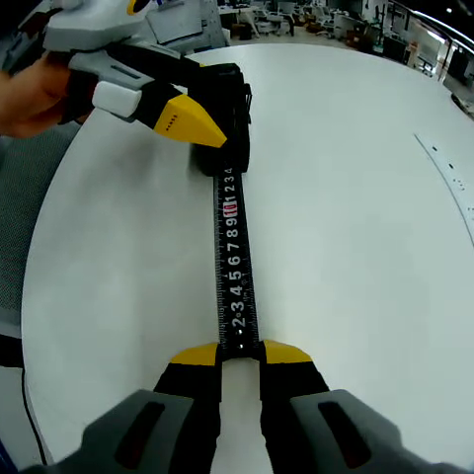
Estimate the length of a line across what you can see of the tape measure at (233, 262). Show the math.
Real span ~ 2.1 cm
Endpoints: (216, 264), (250, 262)
Apparent span = sqrt((250 - 216)**2 + (264 - 262)**2) = 34 px
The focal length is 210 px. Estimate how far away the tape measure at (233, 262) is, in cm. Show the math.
Distance from the camera = focal length * real span / apparent span = 210 * 2.1 / 34 = 13.0 cm
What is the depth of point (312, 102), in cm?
21.6
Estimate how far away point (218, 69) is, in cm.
11.6
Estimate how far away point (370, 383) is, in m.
0.103
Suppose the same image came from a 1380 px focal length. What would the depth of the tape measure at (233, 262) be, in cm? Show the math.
Distance from the camera = focal length * real span / apparent span = 1380 * 2.1 / 34 = 85.2 cm
